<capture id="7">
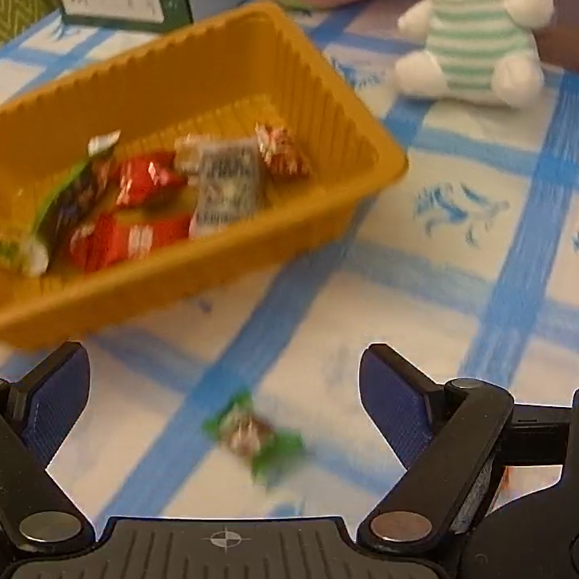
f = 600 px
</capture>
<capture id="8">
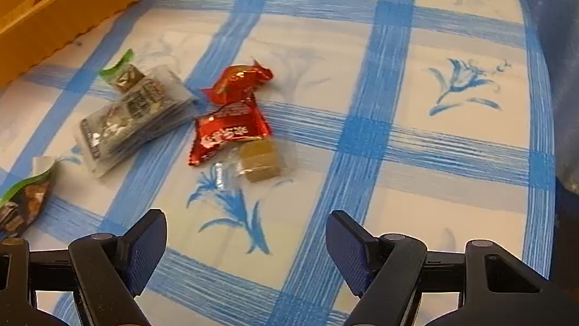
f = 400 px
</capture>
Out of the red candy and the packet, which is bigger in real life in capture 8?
the packet
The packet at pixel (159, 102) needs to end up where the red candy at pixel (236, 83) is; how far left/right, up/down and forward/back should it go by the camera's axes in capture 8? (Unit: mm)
51mm to the right; 12mm up; 2mm back
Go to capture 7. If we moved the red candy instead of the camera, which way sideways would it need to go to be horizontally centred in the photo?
right
